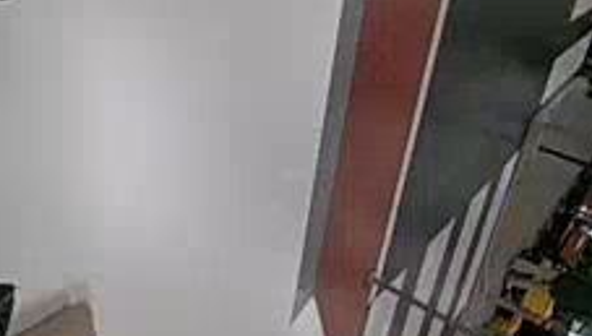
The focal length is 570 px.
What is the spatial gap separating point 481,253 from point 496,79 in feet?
9.041

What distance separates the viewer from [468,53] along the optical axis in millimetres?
3726

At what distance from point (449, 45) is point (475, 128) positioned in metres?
1.317

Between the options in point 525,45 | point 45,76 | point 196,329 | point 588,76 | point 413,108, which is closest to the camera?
point 45,76

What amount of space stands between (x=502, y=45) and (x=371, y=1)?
210.5 centimetres

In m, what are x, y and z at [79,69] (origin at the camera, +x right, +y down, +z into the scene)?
(-0.128, -0.058, 0.320)

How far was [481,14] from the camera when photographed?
143.78 inches

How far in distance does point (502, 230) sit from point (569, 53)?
219.6 centimetres

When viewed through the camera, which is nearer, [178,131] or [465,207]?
[178,131]

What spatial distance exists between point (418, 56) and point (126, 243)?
2960mm

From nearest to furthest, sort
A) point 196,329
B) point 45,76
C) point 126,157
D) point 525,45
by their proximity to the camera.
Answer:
point 45,76, point 126,157, point 196,329, point 525,45

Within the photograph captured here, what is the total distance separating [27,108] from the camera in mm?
301

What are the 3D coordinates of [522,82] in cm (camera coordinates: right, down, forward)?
(202.5, -78.1, 526.1)

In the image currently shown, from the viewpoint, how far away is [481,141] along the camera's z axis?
485.0 centimetres

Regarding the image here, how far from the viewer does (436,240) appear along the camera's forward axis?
484.9 centimetres

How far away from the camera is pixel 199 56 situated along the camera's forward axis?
40.1cm

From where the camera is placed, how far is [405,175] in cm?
370.4

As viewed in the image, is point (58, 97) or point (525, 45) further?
point (525, 45)

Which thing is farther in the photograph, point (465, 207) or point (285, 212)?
point (465, 207)

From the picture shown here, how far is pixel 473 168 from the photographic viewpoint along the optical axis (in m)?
4.955

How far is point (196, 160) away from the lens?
1.467 ft

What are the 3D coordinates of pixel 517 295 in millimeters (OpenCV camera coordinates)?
(3035, 1761, 8216)

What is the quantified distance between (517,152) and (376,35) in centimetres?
406.8
